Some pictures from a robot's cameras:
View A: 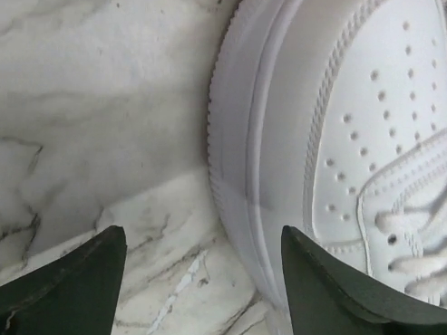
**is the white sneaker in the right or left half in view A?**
right

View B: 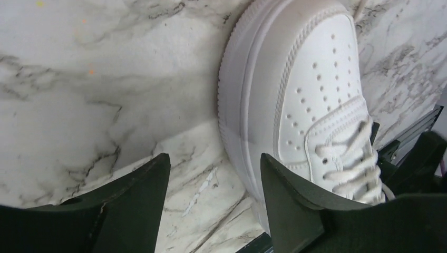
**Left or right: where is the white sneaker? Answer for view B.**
right

